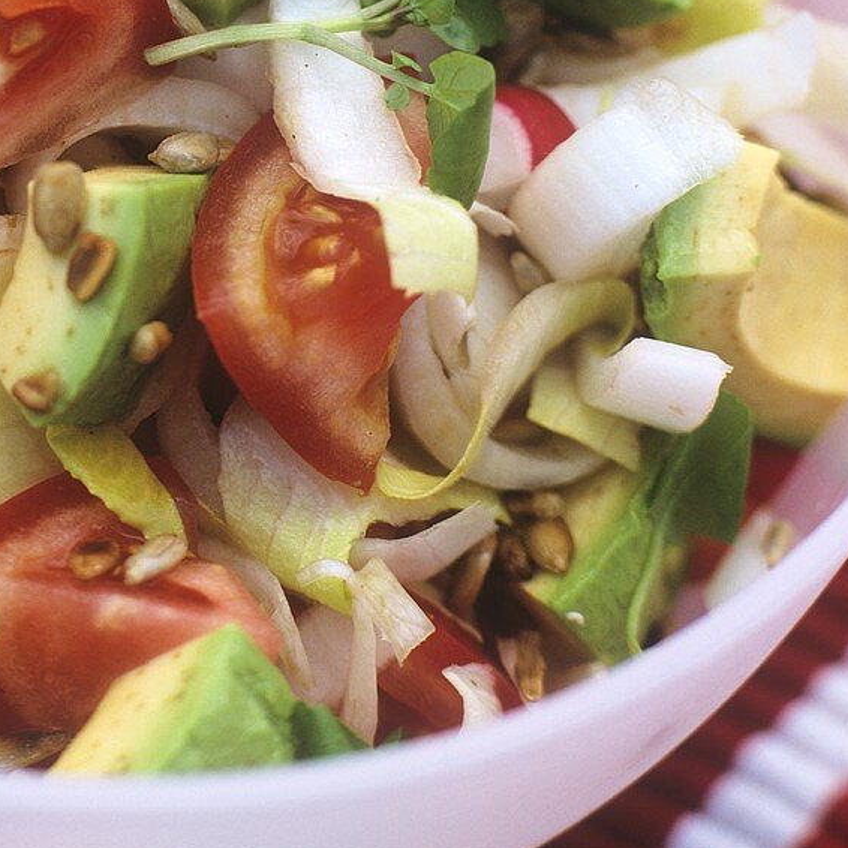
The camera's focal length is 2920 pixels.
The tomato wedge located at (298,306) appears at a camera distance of 29.5 cm.
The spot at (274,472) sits 30.5 cm from the camera.
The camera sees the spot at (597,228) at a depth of 31.2 cm.
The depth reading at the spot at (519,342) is 31.0 cm.
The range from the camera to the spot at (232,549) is 30.6 cm.
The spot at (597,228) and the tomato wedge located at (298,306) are 3.7 cm apart.
